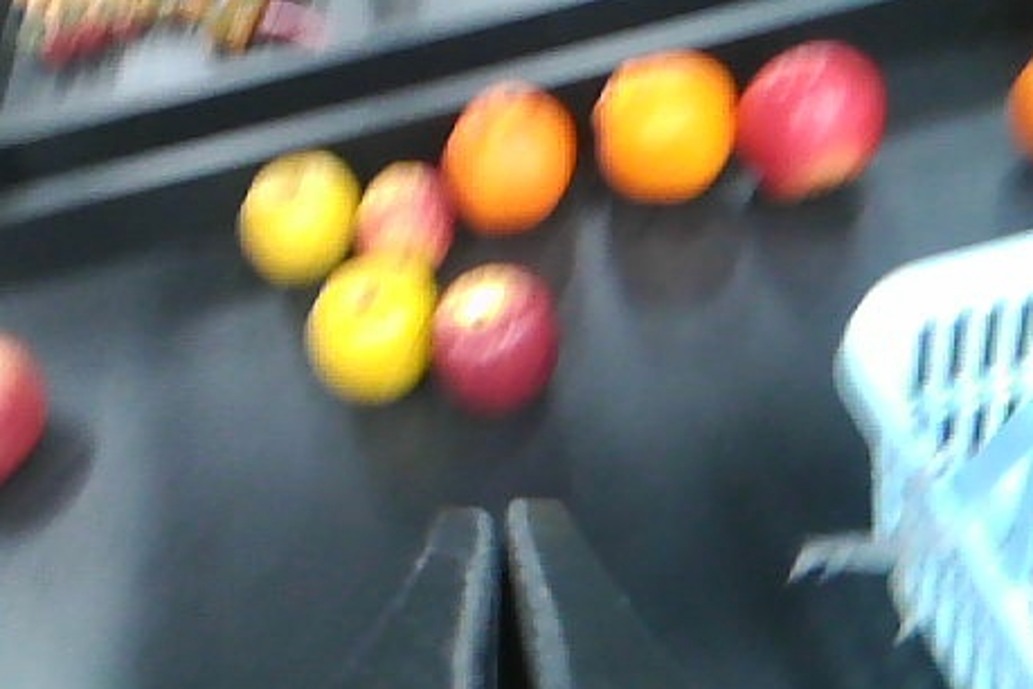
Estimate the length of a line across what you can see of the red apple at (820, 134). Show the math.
Real size ≈ 9.5 cm
Opposite edges: (780, 54), (844, 181)
Size in pixels = √((844 − 780)² + (181 − 54)²) = 142 px
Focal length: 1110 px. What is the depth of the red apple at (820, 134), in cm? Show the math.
Distance from the camera = focal length × real size ÷ size in pixels = 1110 × 9.5 ÷ 142 = 74.3 cm
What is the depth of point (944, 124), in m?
0.81
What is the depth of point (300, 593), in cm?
61.5
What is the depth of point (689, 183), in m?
0.77
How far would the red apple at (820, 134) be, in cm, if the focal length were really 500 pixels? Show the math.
Distance from the camera = focal length × real size ÷ size in pixels = 500 × 9.5 ÷ 142 = 33.5 cm
